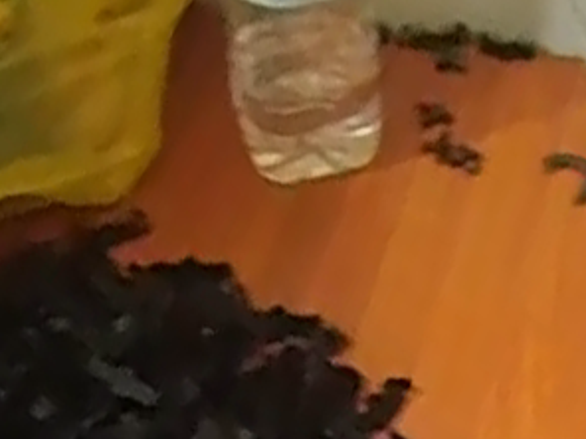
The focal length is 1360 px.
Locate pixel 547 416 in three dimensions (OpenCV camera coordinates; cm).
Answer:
(9.8, 7.6, 53.0)

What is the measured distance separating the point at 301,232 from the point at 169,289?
7.9 centimetres

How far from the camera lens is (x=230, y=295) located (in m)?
0.562

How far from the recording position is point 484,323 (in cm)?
54.9

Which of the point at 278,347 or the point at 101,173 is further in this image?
the point at 101,173

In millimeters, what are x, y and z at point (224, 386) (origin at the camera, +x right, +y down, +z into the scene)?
(-26, 63, 513)

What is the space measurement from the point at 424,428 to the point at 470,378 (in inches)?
1.28

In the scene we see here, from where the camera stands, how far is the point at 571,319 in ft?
1.834

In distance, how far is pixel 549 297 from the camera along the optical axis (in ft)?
1.851

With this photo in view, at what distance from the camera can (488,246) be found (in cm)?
58.1

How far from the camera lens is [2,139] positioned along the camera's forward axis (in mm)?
580

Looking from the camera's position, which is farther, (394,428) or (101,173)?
(101,173)

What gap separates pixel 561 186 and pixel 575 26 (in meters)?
0.073

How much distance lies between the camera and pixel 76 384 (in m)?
0.477

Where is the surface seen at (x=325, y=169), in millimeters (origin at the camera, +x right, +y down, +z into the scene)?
(15, -23, 623)

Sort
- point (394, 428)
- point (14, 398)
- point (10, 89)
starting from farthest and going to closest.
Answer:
point (10, 89) → point (394, 428) → point (14, 398)

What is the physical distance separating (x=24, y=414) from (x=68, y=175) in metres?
0.171

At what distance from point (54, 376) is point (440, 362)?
15.4 centimetres

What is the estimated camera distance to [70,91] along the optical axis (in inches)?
23.23

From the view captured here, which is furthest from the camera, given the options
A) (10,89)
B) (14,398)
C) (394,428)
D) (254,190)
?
(254,190)

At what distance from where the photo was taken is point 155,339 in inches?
20.01

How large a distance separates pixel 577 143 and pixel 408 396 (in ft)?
0.507

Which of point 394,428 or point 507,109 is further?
point 507,109
